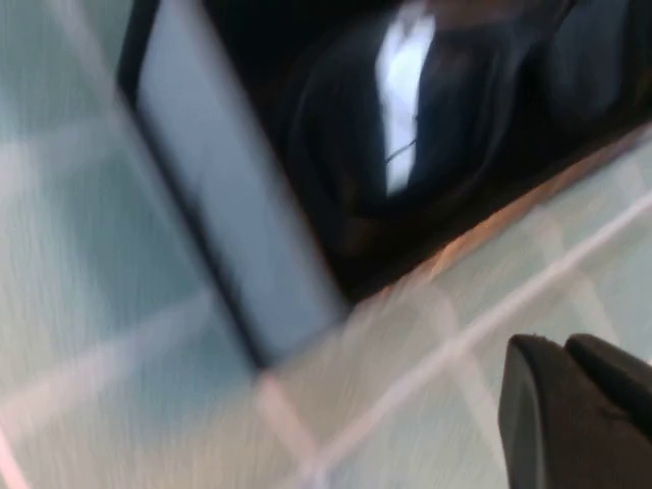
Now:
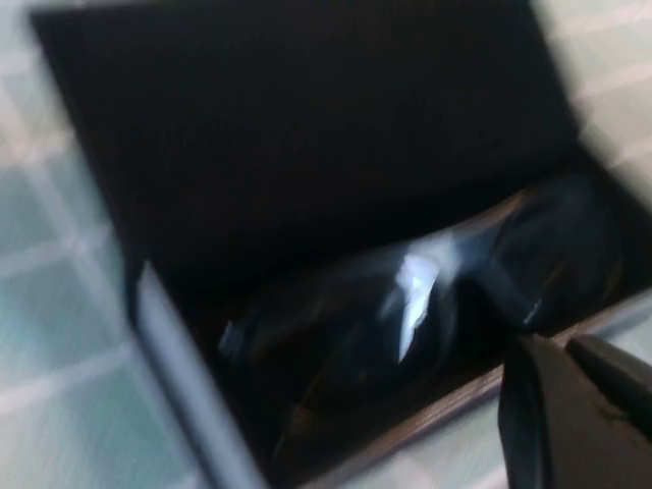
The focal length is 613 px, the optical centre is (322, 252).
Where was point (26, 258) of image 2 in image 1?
out of view
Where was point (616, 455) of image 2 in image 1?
on the gripper
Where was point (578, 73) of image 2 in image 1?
out of view
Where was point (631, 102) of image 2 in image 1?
out of view
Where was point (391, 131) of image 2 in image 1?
out of view
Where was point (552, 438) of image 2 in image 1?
on the gripper
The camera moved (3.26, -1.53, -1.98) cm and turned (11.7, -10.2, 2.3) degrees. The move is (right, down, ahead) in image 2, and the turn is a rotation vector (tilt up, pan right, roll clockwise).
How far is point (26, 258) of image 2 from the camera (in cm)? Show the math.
Same point in image 1: out of view, so can't triangulate
Estimated depth ≈ 18.7 cm
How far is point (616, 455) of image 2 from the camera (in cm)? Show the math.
Same point in image 1: it moves with the camera, so can't triangulate
Estimated depth ≈ 6.9 cm
